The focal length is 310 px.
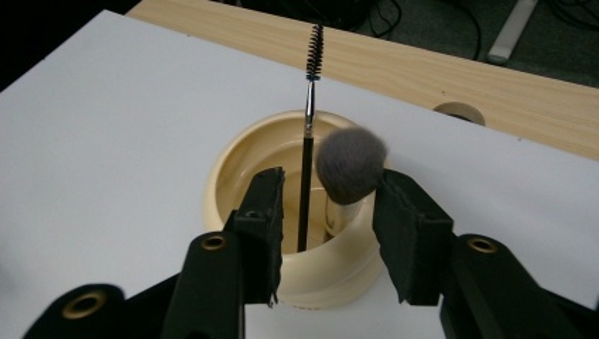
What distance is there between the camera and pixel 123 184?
0.30 metres

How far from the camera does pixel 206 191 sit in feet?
0.52

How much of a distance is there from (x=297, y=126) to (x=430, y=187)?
0.401 ft

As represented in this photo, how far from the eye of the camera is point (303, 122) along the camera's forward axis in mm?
181

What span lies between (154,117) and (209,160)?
0.338ft

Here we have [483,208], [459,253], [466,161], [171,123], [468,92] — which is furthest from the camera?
[171,123]

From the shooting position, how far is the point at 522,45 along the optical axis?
118.3 cm

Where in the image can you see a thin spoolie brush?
(308, 133)

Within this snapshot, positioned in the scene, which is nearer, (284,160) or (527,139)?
(284,160)

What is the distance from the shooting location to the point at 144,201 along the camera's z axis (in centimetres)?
28.8

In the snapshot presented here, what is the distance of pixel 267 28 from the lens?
0.42m

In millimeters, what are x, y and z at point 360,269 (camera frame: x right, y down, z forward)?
(30, 49, 150)

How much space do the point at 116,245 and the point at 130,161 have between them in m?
0.09

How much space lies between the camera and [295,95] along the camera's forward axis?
31.5 cm

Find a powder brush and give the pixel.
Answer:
(349,170)

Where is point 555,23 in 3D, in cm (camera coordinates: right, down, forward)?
(101.2, -57.6, 120.3)

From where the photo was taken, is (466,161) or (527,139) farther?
(527,139)

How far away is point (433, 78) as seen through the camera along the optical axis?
0.32 meters

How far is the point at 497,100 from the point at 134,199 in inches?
14.10
